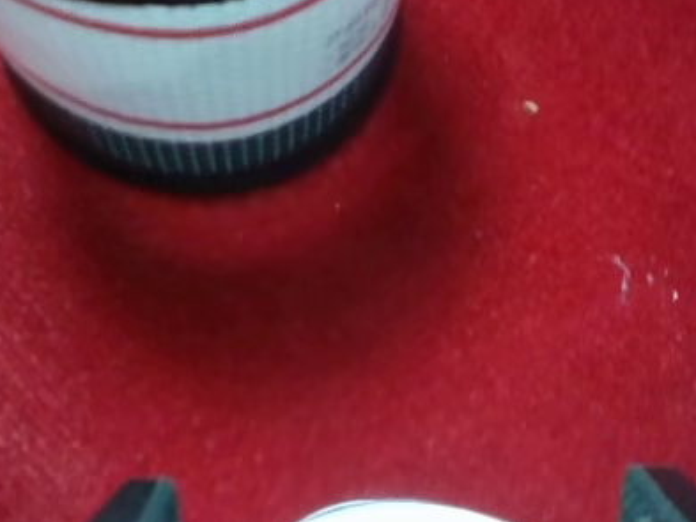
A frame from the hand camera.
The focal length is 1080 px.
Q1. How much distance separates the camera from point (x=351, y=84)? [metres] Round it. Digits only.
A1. 0.20

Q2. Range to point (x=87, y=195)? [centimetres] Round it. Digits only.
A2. 22

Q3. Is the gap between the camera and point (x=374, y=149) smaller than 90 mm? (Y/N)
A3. N

